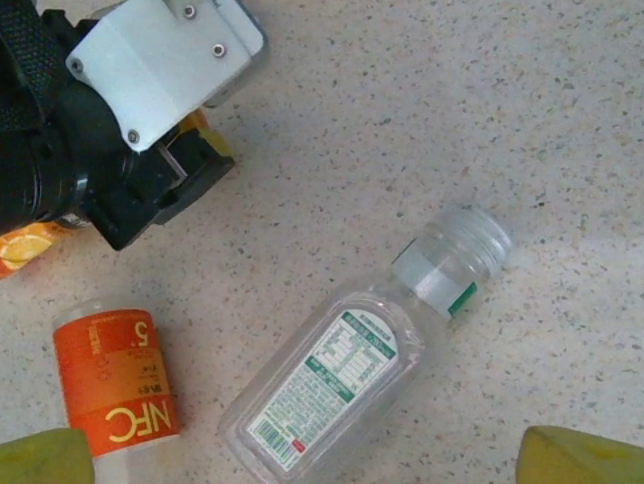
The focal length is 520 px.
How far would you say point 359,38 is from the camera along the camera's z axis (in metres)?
0.348

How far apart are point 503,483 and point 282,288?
6.17 inches

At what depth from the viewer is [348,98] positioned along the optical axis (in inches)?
13.30

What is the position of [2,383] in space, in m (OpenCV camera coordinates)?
(-0.237, 0.105, 0.369)

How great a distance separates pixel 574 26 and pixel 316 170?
166mm

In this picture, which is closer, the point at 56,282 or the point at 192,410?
the point at 192,410

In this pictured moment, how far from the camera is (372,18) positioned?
34.9 cm

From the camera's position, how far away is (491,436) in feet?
0.847

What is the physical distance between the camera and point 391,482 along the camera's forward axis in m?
0.267

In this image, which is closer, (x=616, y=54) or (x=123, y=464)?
(x=123, y=464)

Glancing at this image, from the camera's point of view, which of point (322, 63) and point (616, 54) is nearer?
point (616, 54)

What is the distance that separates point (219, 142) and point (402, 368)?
17.9 centimetres

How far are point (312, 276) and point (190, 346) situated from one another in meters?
0.092

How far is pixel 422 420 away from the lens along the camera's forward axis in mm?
270

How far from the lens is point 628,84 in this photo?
0.933 ft

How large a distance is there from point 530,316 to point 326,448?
0.408ft

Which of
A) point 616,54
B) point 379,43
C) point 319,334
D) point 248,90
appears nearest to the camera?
point 319,334

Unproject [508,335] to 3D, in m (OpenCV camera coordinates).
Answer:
(0.095, 0.048, 0.269)

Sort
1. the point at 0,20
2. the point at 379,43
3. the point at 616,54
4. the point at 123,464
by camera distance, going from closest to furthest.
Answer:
the point at 0,20 → the point at 123,464 → the point at 616,54 → the point at 379,43

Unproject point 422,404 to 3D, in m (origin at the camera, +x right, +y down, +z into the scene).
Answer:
(0.052, 0.085, 0.273)

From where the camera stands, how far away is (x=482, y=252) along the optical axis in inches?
9.93

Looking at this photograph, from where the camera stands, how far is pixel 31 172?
196 millimetres

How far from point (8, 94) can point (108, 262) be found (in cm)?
21.4
